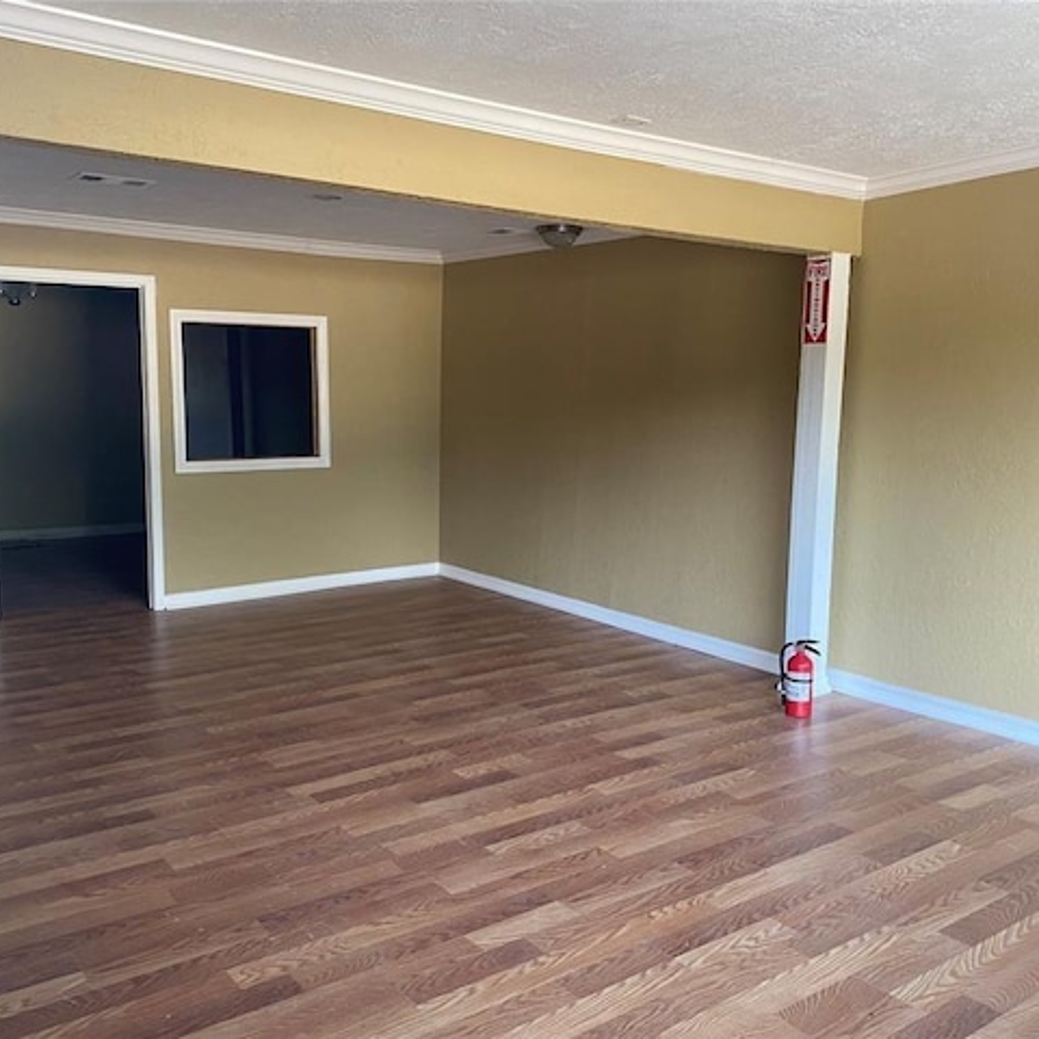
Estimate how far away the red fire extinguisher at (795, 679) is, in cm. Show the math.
Edges: (802, 639), (791, 717)
Actual size ≈ 36.5 cm
Apparent size = √((802 - 791)² + (717 - 639)²) = 79 px
Focal length ≈ 1000 px
Distance from the camera = focal length · actual size / apparent size = 1000 · 36.5 / 79 = 462.0 cm
